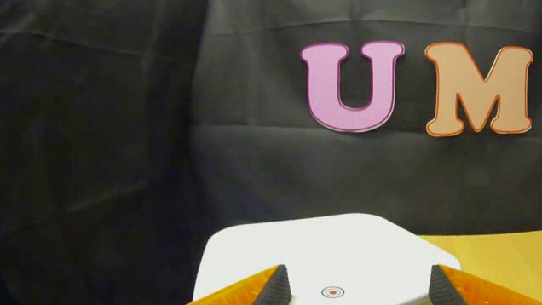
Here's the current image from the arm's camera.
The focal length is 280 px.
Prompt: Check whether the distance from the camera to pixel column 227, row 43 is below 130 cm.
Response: Yes.

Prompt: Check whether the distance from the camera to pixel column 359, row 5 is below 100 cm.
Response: Yes.

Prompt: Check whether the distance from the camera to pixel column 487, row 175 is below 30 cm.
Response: No.

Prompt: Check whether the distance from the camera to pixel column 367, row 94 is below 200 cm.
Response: Yes.

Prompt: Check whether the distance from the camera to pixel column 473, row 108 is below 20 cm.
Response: No.

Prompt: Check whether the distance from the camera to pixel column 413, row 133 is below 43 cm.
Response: No.

